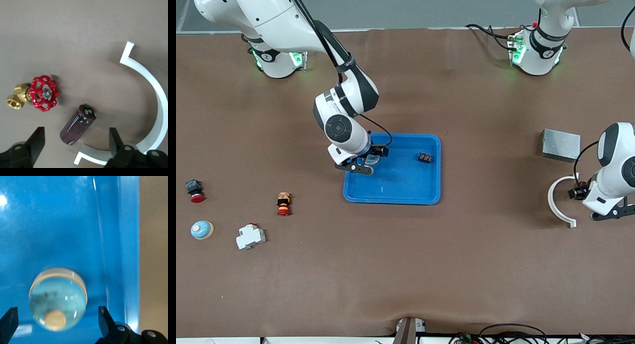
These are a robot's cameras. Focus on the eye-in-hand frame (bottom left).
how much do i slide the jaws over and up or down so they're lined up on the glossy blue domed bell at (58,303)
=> Right: 0.3 centimeters, up: 2.4 centimeters
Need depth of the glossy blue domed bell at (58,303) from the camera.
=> About 12.4 centimeters
